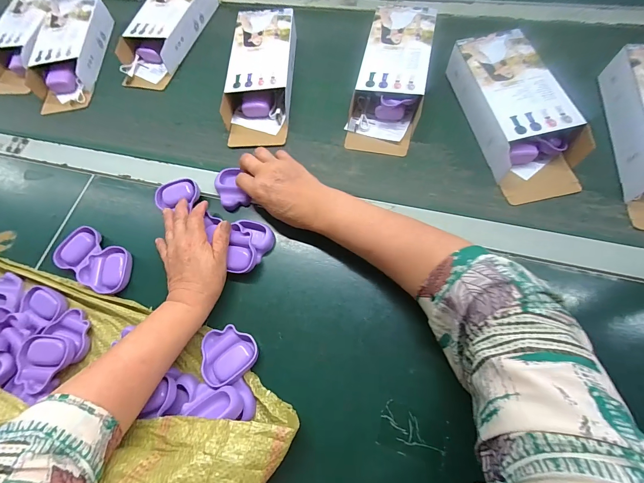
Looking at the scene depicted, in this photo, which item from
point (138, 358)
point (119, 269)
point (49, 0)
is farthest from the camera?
point (49, 0)

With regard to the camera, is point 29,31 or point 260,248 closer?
point 260,248

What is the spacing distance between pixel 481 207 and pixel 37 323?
58.8 cm

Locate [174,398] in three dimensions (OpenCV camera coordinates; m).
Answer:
(-0.160, 0.170, 0.332)

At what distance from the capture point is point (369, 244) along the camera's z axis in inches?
13.35

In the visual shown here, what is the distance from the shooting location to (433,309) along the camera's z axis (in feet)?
1.011

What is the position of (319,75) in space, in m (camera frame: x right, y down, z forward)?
(-0.005, -0.285, 0.524)

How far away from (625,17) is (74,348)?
2.942ft

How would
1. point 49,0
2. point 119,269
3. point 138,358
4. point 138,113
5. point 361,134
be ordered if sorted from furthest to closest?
point 49,0, point 138,113, point 361,134, point 119,269, point 138,358

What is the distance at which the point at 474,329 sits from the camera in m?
0.277

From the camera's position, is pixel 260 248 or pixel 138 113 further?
pixel 138 113

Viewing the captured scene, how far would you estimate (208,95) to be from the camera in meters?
0.539

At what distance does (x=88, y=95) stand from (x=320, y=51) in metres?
0.433

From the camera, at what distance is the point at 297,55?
0.540 m

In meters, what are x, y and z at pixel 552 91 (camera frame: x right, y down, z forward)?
(0.290, -0.189, 0.385)

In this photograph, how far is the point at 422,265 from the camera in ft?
1.015

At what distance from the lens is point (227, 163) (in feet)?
1.580

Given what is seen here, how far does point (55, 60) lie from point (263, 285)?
0.559 m

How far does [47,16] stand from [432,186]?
76.8 cm

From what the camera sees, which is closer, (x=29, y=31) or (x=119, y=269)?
(x=119, y=269)

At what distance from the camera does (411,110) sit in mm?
457

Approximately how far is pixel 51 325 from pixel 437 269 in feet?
1.553

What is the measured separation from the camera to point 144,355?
298 mm
